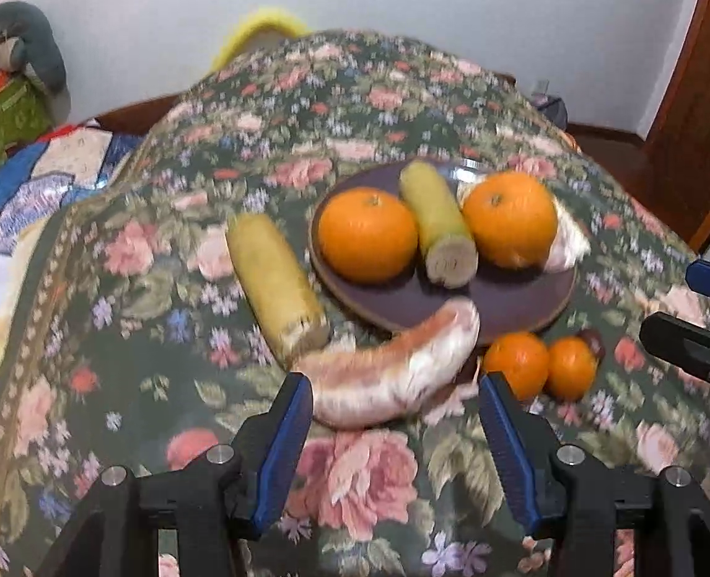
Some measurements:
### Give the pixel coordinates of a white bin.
Not in this picture.

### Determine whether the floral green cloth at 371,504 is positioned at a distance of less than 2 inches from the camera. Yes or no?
No.

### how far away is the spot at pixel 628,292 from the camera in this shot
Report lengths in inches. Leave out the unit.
10

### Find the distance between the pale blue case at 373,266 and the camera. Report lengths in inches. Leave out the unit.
Pale blue case not found.

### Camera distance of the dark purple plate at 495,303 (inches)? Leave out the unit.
9

